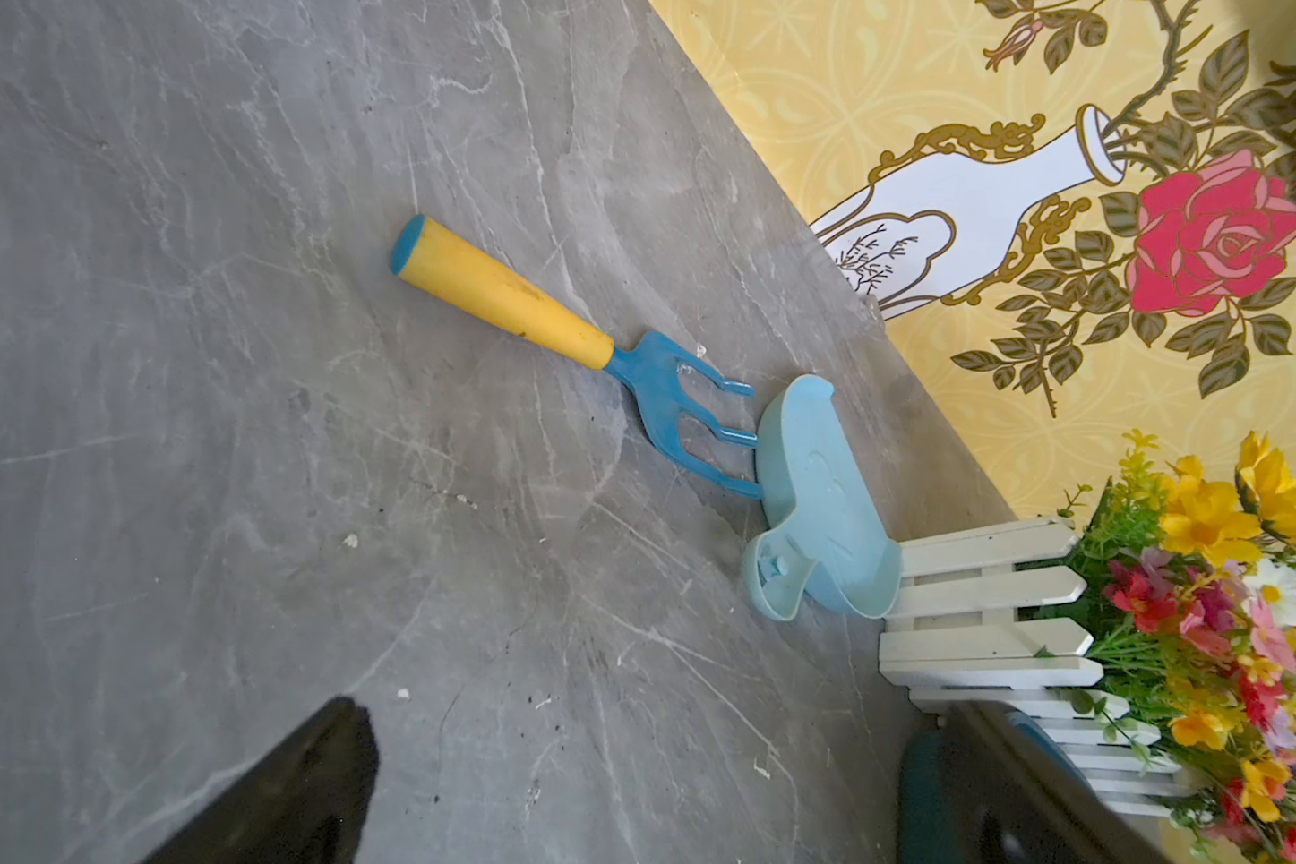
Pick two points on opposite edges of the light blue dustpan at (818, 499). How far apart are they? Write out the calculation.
Real span ≈ 14.6 cm
Edge pixels: (815, 376), (822, 604)
Span in pixels = √((822 - 815)² + (604 - 376)²) = 228 px
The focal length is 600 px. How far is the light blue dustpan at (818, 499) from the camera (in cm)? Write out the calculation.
Distance from the camera = focal length × real span / span in pixels = 600 × 14.6 / 228 = 38.4 cm
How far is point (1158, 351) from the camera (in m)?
0.532
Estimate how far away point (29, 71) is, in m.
0.181
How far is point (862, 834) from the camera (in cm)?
32.6
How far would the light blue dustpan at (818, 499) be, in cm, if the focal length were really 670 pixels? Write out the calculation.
Distance from the camera = focal length × real span / span in pixels = 670 × 14.6 / 228 = 42.9 cm
